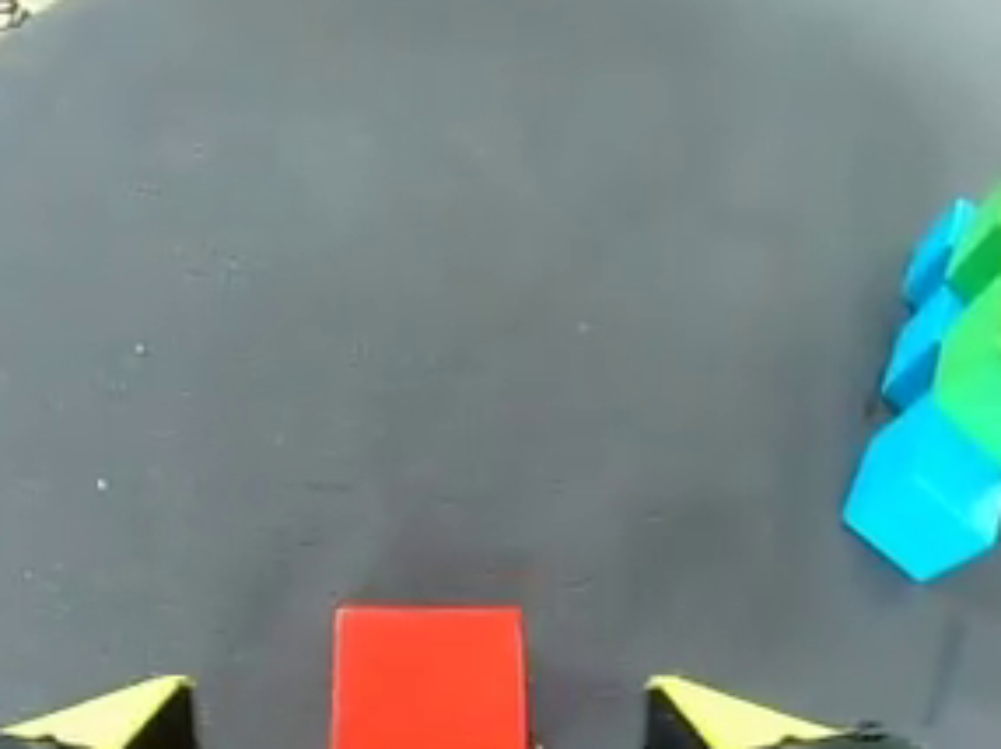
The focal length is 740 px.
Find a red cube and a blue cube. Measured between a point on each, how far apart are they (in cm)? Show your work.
Red cube: at (428, 680), depth ≈ 11.3 cm
Blue cube: at (925, 502), depth ≈ 14.3 cm
Gap in the image plane ≈ 11.5 cm
Depth gap = 14.3 − 11.3 = 3.0 cm
Straight-line distance = √(gap in the image plane² + depth gap²) = √(11.5² + 3.0²) = 11.9 cm
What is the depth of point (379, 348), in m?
0.176
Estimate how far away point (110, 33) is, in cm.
22.9
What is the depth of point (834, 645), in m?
0.151
